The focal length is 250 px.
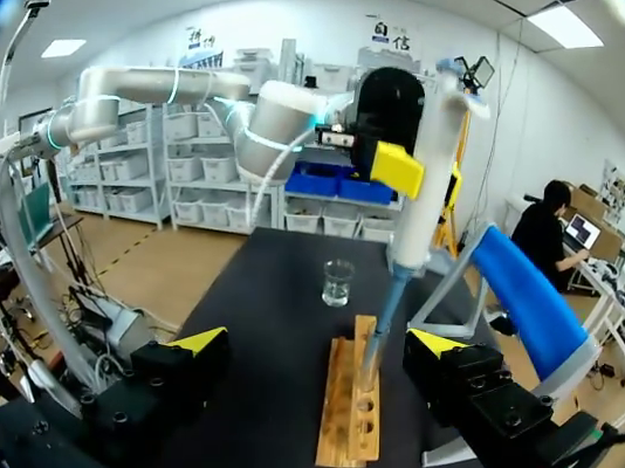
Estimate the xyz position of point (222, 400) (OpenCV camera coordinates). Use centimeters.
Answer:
(-14.3, 25.8, 30.3)

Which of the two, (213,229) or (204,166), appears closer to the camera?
(204,166)

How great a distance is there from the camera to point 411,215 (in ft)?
0.50

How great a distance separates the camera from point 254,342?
0.42 metres

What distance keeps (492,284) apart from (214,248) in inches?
84.63

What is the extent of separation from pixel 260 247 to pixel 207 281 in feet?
3.93

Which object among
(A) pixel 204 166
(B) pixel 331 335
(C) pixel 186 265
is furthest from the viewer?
(A) pixel 204 166

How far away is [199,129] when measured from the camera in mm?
1888

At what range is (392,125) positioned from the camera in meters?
0.22

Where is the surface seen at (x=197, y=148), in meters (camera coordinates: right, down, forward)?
(-1.274, -0.960, 2.409)

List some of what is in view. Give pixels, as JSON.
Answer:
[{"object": "beaker", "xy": [337, 281]}]

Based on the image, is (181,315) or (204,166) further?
(204,166)

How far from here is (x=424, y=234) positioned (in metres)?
0.15

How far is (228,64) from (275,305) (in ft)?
8.44

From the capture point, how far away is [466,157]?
6.687ft

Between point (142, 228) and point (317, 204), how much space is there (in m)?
2.03

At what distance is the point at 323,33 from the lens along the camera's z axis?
5.853 feet

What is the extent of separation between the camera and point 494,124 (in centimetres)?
182.4
